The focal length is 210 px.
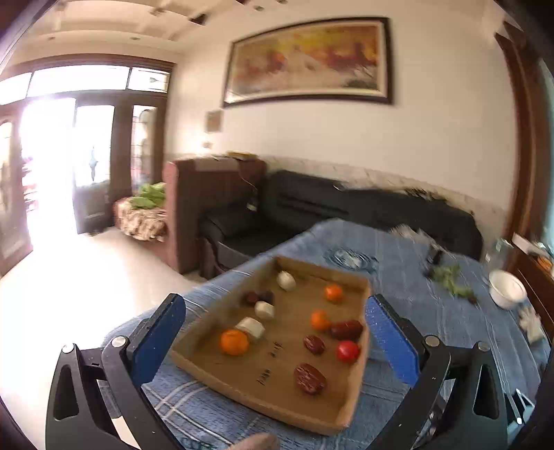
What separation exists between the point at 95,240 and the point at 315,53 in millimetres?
3187

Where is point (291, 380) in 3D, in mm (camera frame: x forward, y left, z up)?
(207, -19, -175)

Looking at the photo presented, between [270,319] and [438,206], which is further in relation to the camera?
[438,206]

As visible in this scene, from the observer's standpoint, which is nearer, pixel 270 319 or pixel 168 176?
pixel 270 319

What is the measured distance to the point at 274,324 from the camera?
11.85 inches

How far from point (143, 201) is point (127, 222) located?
0.322 meters

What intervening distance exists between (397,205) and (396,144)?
52.5 cm

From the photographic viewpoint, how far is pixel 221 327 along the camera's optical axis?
0.281 meters

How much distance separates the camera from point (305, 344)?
0.256 m

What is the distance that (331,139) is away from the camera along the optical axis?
1687mm

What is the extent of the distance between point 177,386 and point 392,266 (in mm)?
560

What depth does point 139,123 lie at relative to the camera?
244.2 centimetres

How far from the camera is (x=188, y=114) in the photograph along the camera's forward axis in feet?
8.532

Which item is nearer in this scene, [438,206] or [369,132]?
[438,206]

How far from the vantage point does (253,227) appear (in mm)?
1689

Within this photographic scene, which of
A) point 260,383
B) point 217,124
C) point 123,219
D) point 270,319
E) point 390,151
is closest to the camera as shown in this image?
point 260,383

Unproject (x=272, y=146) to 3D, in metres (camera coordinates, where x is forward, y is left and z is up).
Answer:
(2.017, 0.032, 0.864)

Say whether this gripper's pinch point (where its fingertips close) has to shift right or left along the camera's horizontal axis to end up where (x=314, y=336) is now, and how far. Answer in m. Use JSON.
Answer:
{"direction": "right", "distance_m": 0.053}

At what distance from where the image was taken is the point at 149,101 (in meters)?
2.422

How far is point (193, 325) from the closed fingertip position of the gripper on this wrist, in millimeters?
168

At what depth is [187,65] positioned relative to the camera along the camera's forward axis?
2.401 metres

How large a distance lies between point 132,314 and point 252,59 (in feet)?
8.938

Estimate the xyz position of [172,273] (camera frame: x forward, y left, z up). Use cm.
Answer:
(162.7, 86.4, -34.9)

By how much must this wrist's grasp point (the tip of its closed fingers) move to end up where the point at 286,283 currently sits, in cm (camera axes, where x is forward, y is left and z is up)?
(25.1, -2.0, -5.8)

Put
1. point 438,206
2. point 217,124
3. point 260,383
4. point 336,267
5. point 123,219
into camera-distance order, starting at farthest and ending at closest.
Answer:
point 217,124 > point 123,219 > point 438,206 > point 336,267 > point 260,383

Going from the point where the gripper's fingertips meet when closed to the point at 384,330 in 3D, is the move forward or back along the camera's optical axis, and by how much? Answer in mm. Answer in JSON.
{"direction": "back", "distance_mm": 50}

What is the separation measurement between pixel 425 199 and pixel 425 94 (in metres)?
0.886
